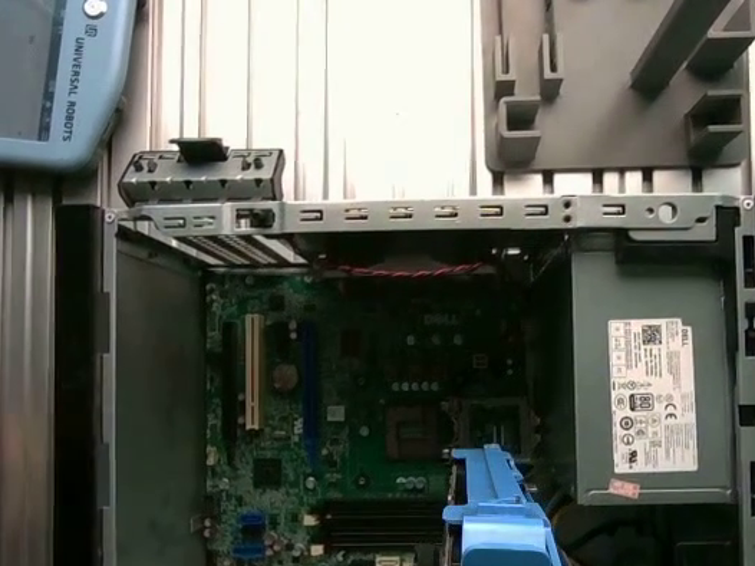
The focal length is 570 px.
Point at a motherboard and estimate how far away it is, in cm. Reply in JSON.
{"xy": [346, 381], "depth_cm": 42.8}
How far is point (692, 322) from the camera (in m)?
0.29
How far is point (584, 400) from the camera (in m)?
0.29
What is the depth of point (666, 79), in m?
0.43
